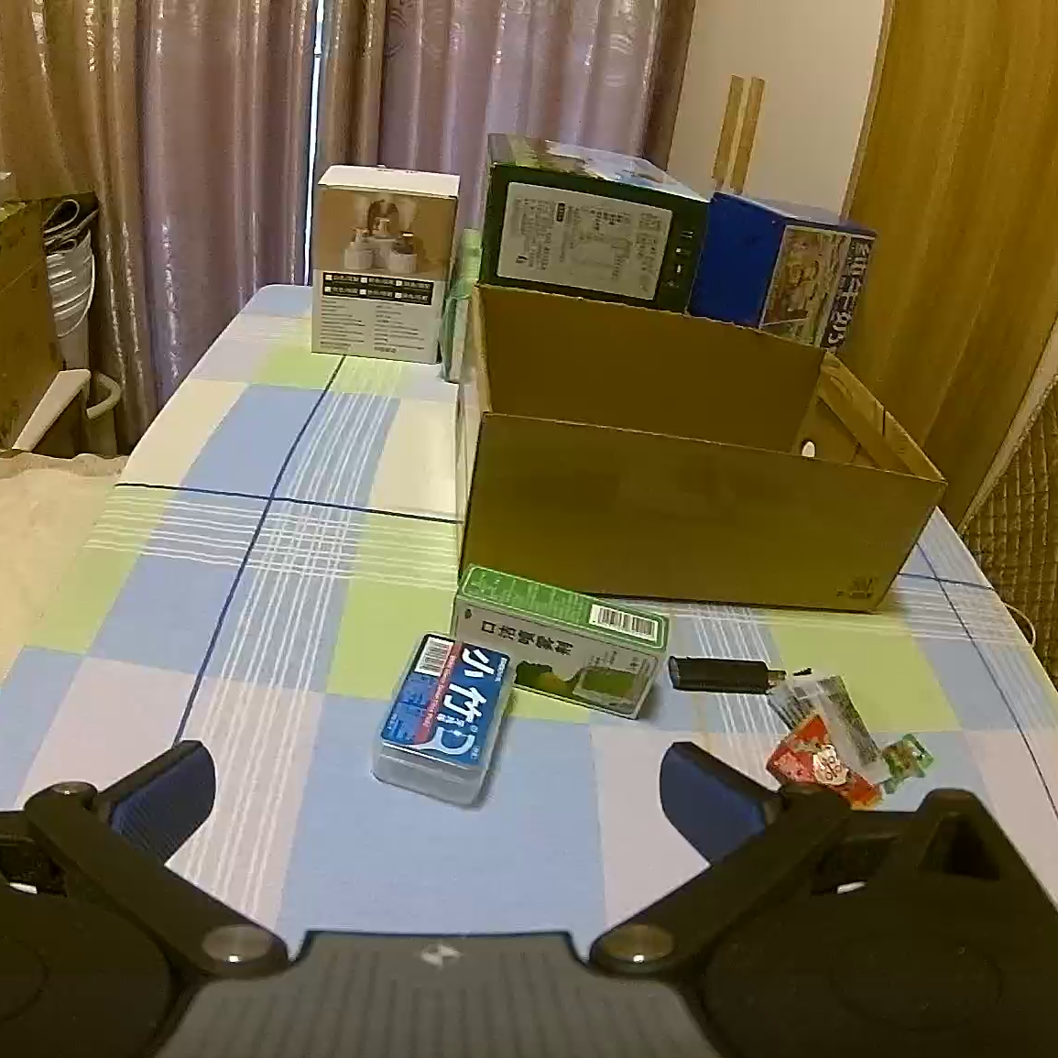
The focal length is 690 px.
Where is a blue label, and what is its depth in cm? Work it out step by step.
Position in the image: (444, 720)
Endpoints: (403, 684), (500, 716)
Span in pixels = √((500 − 403)² + (716 − 684)²) = 102 px
Physical span ≈ 5.0 cm
Depth = focal length × physical span ÷ span in pixels = 690 × 5.0 ÷ 102 = 33.8 cm
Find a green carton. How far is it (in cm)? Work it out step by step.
Position in the image: (563, 638)
Endpoints: (453, 615), (660, 671)
Span in pixels = √((660 − 453)² + (671 − 615)²) = 214 px
Physical span ≈ 11.4 cm
Depth = focal length × physical span ÷ span in pixels = 690 × 11.4 ÷ 214 = 36.8 cm
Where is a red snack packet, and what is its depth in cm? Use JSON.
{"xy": [823, 768], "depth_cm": 32.3}
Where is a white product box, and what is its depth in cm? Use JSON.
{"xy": [385, 261], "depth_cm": 60.4}
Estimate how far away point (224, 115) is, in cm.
128.1
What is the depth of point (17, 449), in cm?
98.5
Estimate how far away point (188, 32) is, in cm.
109.7
